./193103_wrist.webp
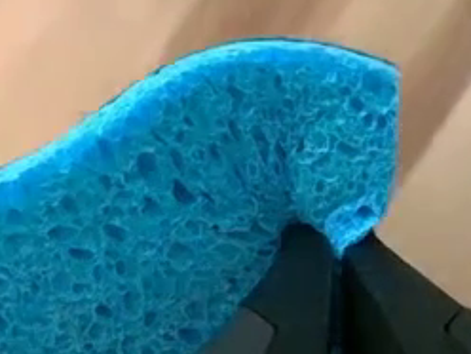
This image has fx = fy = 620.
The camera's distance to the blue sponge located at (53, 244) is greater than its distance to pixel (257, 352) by 4 centimeters.
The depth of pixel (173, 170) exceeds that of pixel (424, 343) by 3 centimeters.
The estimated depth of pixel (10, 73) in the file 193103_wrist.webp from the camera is 22 centimeters.
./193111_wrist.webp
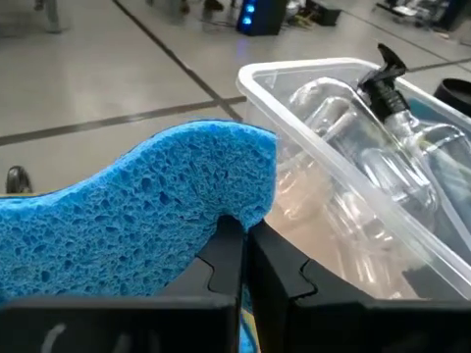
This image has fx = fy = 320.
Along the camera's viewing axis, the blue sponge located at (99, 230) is 10 centimeters out.
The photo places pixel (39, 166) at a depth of 139 centimeters.
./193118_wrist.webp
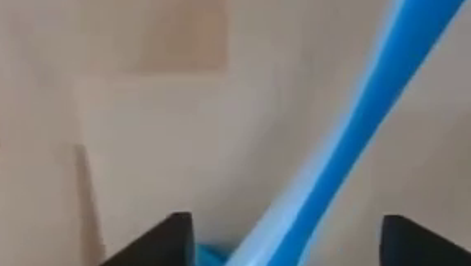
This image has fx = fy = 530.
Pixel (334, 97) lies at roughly 15 centimeters from the camera.
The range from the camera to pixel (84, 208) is 17 centimeters.
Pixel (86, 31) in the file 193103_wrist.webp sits 21 centimeters from the camera.
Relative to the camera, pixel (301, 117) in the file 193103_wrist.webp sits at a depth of 10 centimeters.
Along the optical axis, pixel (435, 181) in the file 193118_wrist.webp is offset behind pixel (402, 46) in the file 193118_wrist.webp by 6 centimeters.
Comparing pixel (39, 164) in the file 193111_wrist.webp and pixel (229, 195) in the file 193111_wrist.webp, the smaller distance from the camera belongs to pixel (229, 195) in the file 193111_wrist.webp.
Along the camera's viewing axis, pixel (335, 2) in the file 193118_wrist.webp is 14 centimeters out.
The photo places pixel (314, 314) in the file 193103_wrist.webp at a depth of 7 centimeters.
